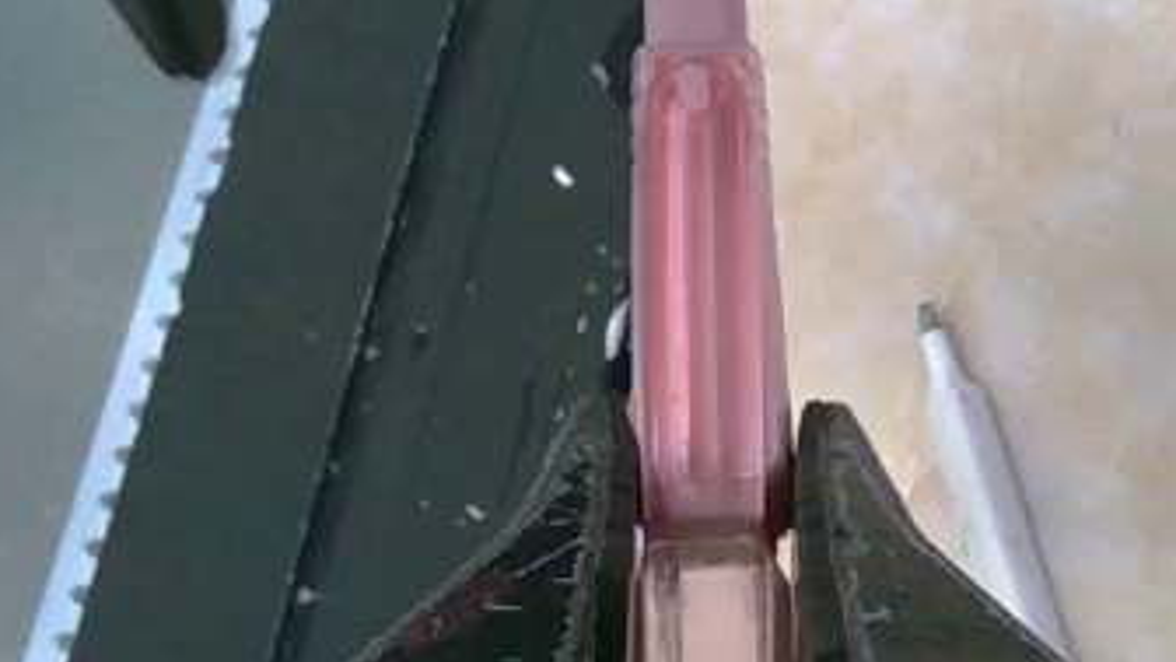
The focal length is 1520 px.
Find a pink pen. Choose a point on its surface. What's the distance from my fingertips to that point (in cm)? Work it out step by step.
Where the fingertips would meet: at (734, 441), depth ≈ 14.9 cm
Pink pen: at (705, 397), depth ≈ 12.8 cm
Forward = object depth - fingertip depth = 12.8 - 14.9 = -2.1 cm
Right of the fingertips ≈ -0.2 cm
Down from the fingertips ≈ -0.7 cm
Straight-line distance = √(forward² + right² + down²) = √((-2.1)² + (-0.2)² + (-0.7)²) = 2.2 cm
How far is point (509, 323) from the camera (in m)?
0.343
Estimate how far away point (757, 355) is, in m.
0.131
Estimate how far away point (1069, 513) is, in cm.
29.7
